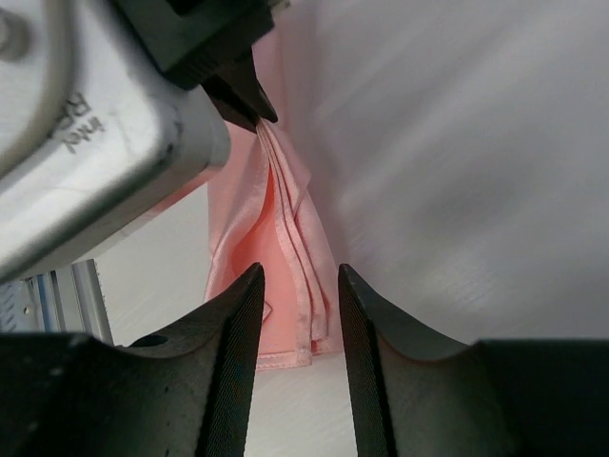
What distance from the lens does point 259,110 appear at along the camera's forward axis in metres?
0.184

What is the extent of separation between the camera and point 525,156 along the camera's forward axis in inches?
6.52

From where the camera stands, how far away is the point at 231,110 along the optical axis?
0.172m

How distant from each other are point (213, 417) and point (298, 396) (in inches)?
5.47

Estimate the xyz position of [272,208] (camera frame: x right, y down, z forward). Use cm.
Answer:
(-1.8, -1.0, 20.3)

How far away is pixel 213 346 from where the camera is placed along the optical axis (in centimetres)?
7.2

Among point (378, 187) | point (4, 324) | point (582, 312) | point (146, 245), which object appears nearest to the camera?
point (582, 312)

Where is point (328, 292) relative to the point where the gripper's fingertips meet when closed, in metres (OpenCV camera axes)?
(0.014, 0.014, 0.037)

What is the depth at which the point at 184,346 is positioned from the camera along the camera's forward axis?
2.76 inches

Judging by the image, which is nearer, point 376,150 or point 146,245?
point 376,150

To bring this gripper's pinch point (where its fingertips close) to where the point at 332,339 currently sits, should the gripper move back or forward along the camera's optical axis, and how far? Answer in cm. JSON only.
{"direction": "forward", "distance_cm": 3.8}

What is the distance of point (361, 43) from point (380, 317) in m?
0.188

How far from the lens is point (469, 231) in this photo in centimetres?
17.1

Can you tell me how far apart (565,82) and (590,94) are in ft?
0.038

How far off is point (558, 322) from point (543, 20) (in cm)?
13.9

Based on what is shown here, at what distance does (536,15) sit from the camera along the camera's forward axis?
17.6cm

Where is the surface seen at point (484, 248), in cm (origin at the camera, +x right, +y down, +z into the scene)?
(8.0, 0.9, 16.6)

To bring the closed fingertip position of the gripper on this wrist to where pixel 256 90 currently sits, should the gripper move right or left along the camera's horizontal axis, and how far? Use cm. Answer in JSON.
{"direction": "left", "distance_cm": 2.0}

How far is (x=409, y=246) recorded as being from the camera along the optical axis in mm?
183

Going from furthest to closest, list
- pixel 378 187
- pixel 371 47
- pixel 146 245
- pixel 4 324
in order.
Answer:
pixel 4 324 > pixel 146 245 > pixel 371 47 > pixel 378 187

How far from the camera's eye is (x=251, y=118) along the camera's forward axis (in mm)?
189

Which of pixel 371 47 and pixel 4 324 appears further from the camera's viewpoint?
pixel 4 324

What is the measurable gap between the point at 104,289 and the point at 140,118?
0.952ft

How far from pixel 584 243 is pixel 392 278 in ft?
0.263

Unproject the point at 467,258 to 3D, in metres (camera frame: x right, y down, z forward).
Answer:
(0.073, 0.014, 0.168)

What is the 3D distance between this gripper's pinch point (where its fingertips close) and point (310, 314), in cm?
4.2

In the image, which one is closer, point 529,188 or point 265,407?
point 529,188
